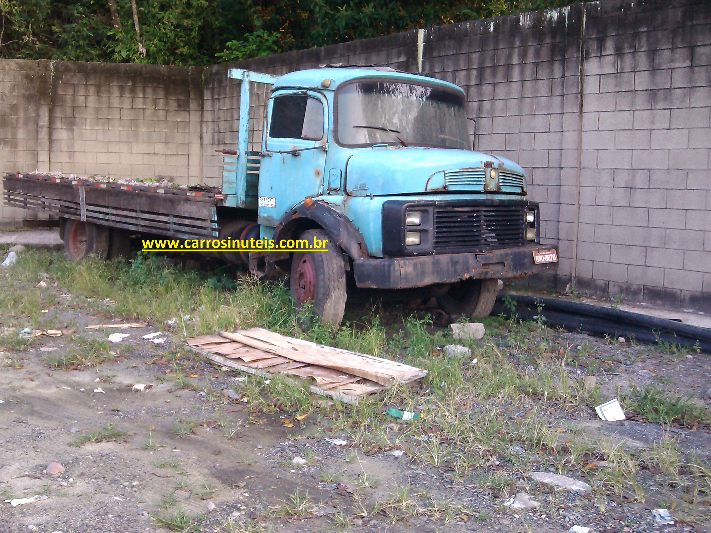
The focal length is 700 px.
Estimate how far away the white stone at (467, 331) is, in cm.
623.0
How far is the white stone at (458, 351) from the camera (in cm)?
566.8
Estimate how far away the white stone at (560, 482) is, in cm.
352.9
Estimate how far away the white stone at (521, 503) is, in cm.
333.8
